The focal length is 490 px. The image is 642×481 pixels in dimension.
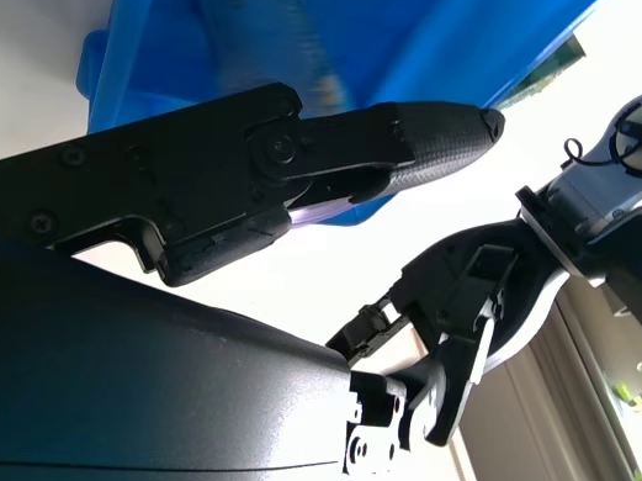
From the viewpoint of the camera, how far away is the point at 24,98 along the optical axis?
0.242m

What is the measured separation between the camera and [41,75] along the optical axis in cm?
23.2

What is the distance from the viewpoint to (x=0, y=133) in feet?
0.842

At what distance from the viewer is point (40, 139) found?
26.8cm

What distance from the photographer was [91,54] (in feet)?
0.715

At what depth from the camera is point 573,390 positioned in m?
1.350

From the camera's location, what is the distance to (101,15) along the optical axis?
8.33 inches

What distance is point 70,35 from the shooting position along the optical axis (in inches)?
8.53

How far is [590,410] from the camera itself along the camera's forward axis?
1.324 meters
